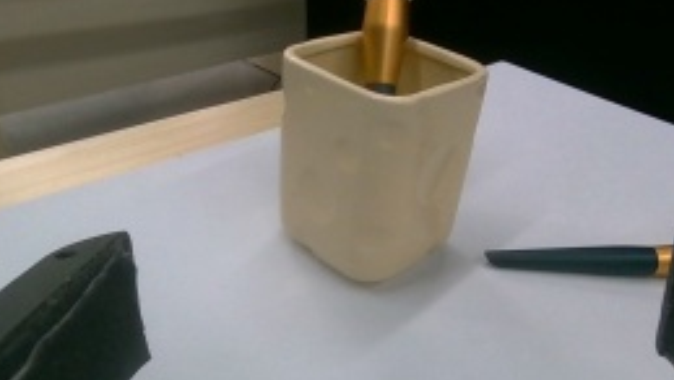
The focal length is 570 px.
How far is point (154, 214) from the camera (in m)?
0.34
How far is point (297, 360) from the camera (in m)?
0.25
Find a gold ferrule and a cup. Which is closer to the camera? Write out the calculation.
Gold ferrule: at (386, 3), depth ≈ 28.7 cm
Cup: at (376, 147), depth ≈ 24.7 cm
Depths: 24.7 < 28.7
Closer: cup
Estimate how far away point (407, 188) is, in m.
0.26
